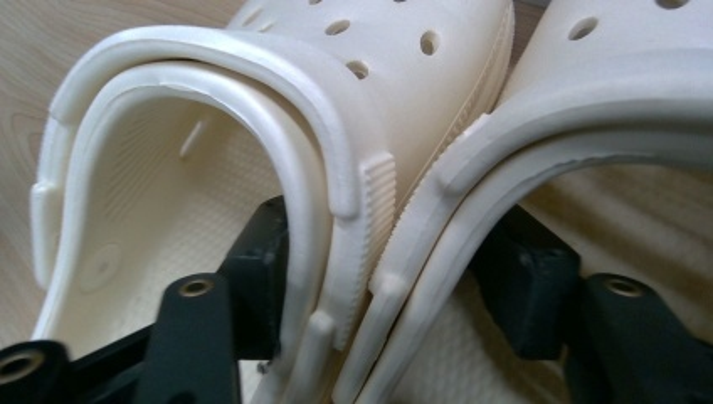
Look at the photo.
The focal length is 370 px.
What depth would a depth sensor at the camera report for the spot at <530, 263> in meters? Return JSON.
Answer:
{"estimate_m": 0.07}
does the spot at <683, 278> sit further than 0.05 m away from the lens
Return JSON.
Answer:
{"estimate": true}
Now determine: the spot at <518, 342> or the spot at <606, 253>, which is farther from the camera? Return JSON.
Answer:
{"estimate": "spot at <606, 253>"}
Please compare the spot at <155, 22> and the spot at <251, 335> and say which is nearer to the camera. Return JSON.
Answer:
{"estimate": "spot at <251, 335>"}
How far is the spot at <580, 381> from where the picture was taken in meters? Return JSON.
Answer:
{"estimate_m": 0.06}
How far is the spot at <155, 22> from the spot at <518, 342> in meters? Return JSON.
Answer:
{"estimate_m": 0.28}
